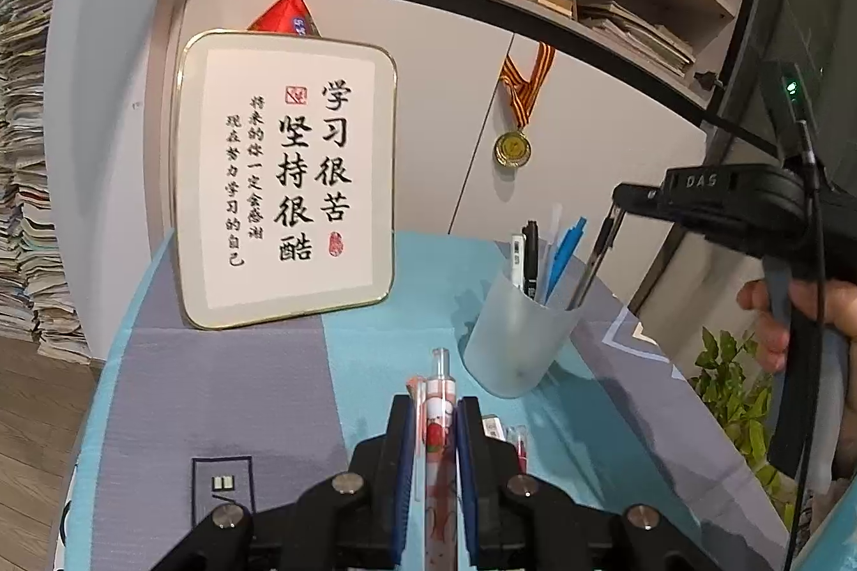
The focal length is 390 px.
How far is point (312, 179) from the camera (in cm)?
29.7
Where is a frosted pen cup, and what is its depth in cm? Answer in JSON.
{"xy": [518, 338], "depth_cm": 28.1}
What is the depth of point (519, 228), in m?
0.743
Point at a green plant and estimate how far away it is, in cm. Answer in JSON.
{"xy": [741, 404], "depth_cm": 55.8}
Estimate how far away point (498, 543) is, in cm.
6.5
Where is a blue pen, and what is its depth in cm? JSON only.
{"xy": [571, 239], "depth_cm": 30.2}
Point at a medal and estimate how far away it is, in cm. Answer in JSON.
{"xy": [510, 147], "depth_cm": 61.9}
